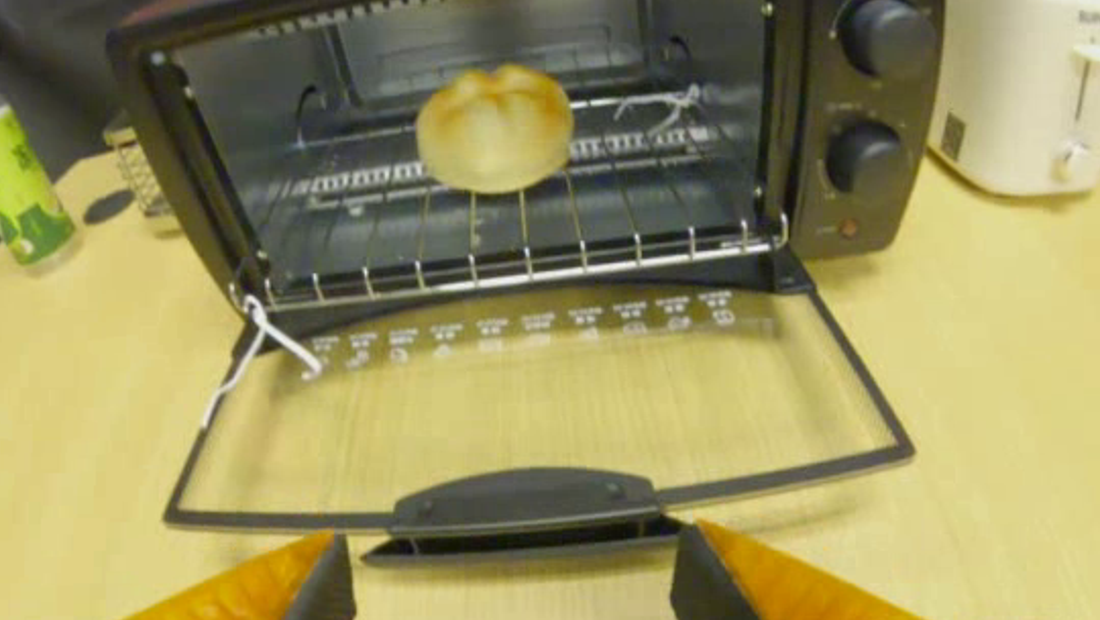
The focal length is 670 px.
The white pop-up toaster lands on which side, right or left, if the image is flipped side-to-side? Left
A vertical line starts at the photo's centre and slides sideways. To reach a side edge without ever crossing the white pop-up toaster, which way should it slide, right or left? Left
